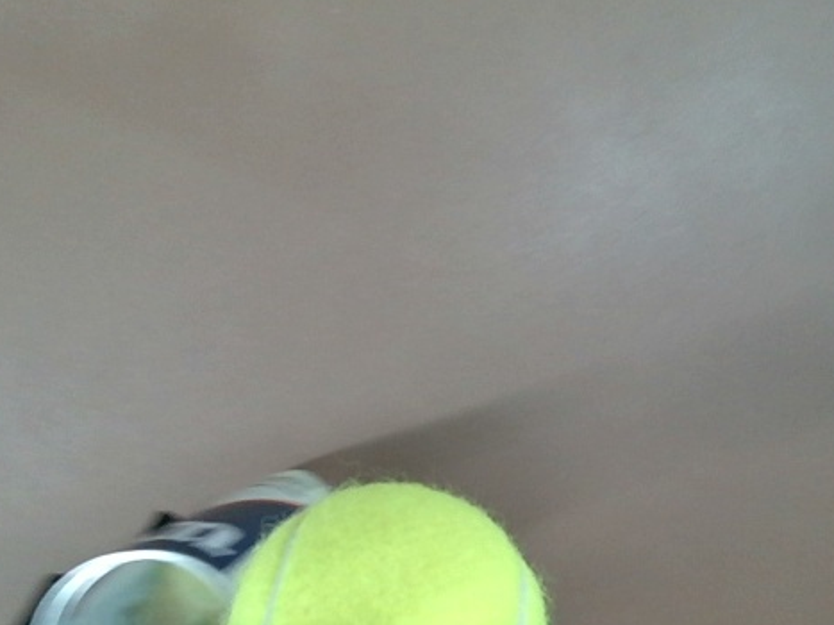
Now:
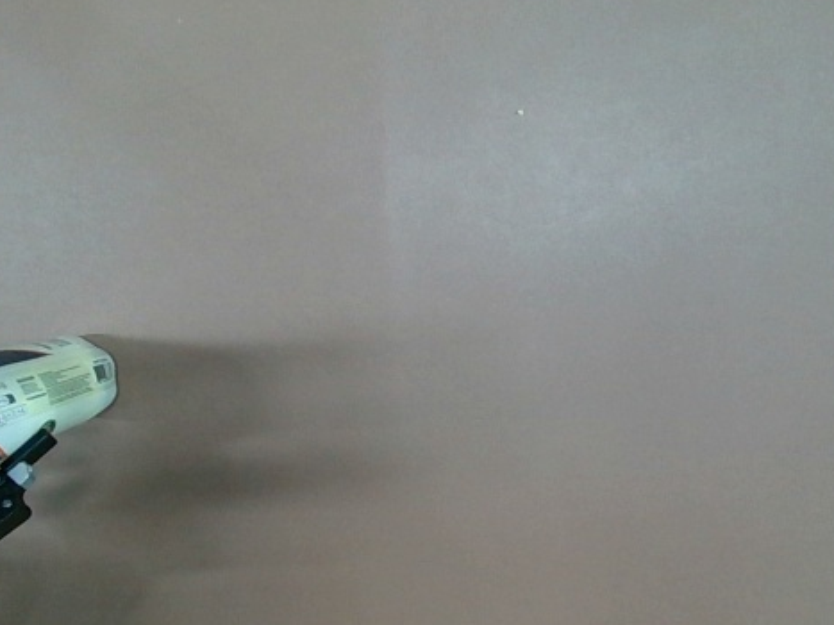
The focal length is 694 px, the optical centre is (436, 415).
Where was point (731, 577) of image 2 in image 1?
out of view
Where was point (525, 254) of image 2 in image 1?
out of view
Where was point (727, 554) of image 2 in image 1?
out of view
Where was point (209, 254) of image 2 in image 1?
[449, 308]
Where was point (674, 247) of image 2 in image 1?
out of view
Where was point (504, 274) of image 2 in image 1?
out of view
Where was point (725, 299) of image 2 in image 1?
out of view
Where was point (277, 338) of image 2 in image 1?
[569, 393]
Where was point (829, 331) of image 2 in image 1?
out of view
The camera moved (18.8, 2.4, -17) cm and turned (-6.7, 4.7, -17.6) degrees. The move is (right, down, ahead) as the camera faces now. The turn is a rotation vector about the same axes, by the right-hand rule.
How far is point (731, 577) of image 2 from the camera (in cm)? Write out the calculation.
Same point in image 1: out of view, so can't triangulate
Depth ≈ 64.0 cm
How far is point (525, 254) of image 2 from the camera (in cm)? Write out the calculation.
Same point in image 1: out of view, so can't triangulate
Depth ≈ 57.0 cm
